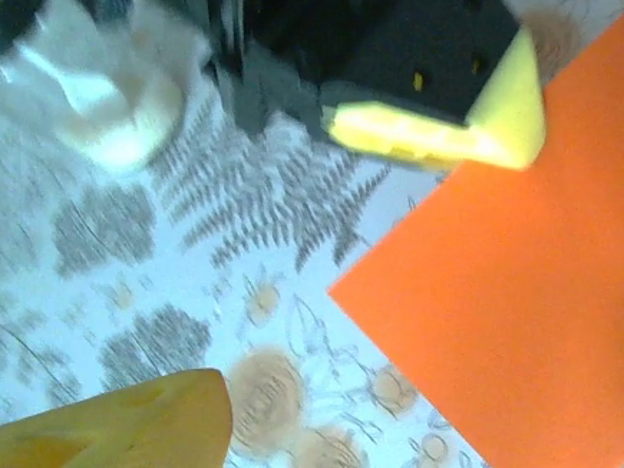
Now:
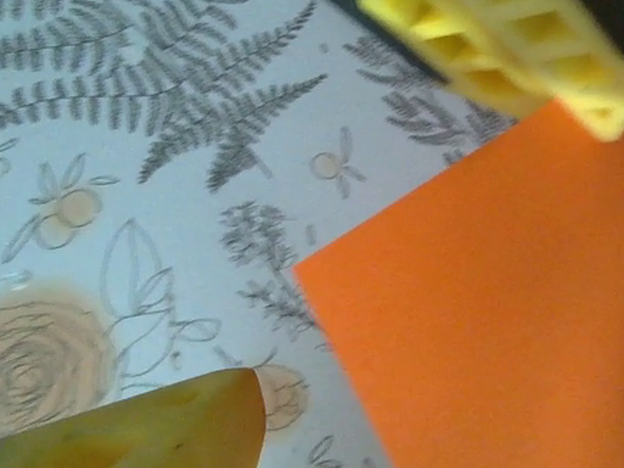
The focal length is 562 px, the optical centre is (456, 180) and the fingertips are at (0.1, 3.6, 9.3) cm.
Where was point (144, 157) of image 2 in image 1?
[295, 255]
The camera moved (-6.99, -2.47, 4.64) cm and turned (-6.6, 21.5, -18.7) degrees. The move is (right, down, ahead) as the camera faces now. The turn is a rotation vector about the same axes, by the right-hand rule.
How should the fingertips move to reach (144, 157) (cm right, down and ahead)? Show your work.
In image 1: (295, 255)
Lens distortion: small
Corrected for the turn = (295, 255) rotated by (6.6, -21.5, 18.7) degrees = (21, 93)
Disparity in x = 21 - 144 = -123 px
Pixels from centre = 21 - 456 = -435 px
Depth = (focal length * move right - pixels from centre * move ahead) / disparity = (562 * (-6.99) - (-435) * 4.64) / (-123) = (-3928.38 - (-2018.4)) / (-123) = -1909.98 / (-123) = 15.5 cm
Right of the camera = (x - centre x) * depth / focal length = (144 - 456) * 15.5 / 562 = -8.6 cm
Down from the camera = (y - centre y) * depth / focal length = (157 - 180) * 15.5 / 562 = -0.6 cm
From the fingertips = (right, down, depth) - fingertips = (-8.6, -0.6, 15.5) - (0.1, 3.6, 9.3) = (-8.7, -4.2, 6.2) cm
Between the fingers? no
